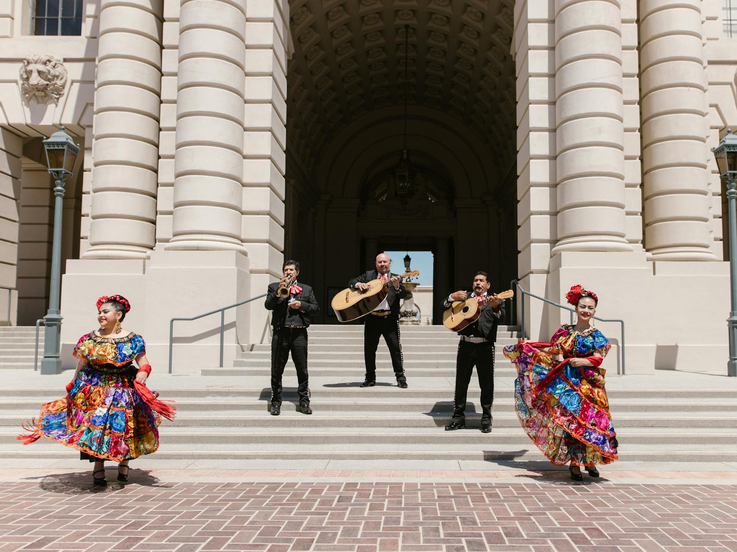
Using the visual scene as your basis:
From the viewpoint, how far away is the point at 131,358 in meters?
5.96

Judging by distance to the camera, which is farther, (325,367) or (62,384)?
(325,367)

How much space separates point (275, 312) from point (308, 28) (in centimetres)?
1258

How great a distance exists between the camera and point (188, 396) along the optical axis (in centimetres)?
862

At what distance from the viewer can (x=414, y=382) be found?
32.3 feet

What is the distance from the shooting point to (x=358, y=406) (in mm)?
8304

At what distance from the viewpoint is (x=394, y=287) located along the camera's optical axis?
9.20 metres

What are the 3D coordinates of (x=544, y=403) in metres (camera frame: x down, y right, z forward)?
(1.24, 1.71, 6.37)

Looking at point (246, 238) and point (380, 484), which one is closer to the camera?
point (380, 484)

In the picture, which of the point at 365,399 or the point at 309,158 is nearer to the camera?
the point at 365,399

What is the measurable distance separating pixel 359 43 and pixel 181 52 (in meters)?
9.71

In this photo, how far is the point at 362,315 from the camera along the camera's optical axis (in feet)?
29.9

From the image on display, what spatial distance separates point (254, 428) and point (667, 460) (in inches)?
182

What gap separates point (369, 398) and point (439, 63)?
17370 mm

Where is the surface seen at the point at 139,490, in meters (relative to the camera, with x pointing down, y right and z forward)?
(1.90, -2.03, 5.80)

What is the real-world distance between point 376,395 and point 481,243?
20.8m

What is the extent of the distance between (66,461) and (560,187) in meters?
9.67

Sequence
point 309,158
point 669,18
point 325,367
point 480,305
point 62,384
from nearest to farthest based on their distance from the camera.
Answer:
point 480,305
point 62,384
point 325,367
point 669,18
point 309,158

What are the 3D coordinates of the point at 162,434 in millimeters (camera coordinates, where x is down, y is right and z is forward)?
(1822, -2369, 7517)

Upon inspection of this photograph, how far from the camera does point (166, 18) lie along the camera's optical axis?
1351cm

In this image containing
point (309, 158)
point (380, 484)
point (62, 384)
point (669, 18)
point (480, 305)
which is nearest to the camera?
point (380, 484)

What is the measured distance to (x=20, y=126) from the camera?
16.0m

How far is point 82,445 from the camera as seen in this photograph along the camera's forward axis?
569cm
